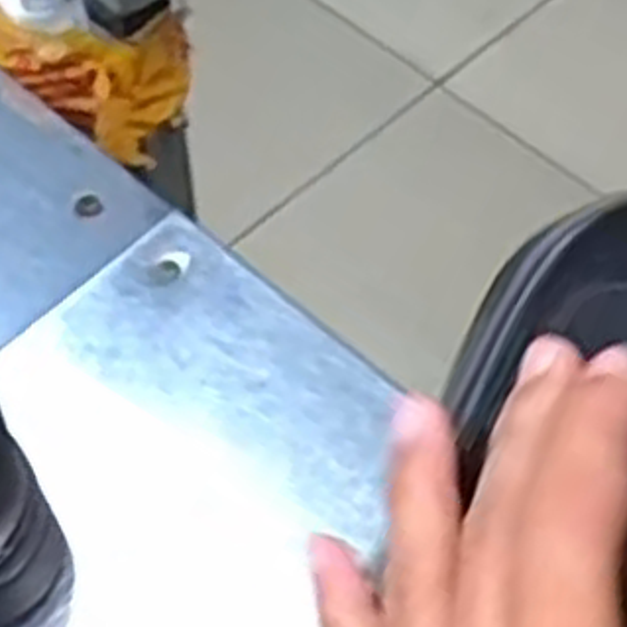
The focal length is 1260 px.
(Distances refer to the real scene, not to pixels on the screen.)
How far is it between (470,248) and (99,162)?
1.060 meters

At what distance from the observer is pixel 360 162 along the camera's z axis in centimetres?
162.8

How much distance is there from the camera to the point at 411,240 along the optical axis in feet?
5.314

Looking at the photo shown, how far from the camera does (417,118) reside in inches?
63.14

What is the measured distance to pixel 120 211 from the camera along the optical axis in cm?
55.7

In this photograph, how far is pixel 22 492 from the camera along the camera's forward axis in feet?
1.364

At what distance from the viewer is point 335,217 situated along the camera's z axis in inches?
64.25

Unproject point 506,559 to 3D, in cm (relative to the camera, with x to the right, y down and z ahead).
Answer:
(3.7, 4.7, 24.0)

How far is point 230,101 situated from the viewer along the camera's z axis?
68.95 inches

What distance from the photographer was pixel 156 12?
23.12 inches

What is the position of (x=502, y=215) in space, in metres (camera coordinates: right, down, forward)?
(0.231, -0.119, 1.578)

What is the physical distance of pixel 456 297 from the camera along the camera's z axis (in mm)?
1587

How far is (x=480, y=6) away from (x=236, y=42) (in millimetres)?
326

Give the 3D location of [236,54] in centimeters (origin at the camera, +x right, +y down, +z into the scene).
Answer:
(-10.5, -34.9, 173.6)

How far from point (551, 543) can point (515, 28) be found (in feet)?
4.960
